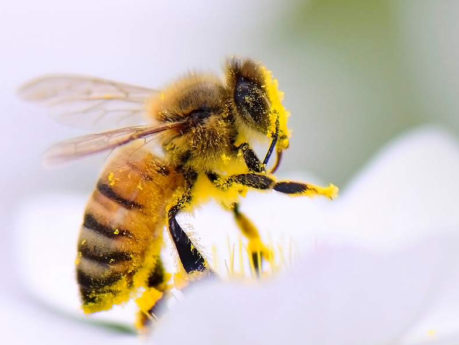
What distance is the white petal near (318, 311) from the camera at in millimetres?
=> Approximately 68 millimetres.
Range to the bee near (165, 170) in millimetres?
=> The depth is 94 millimetres.
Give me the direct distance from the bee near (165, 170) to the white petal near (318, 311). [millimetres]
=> About 26 millimetres, straight-line.
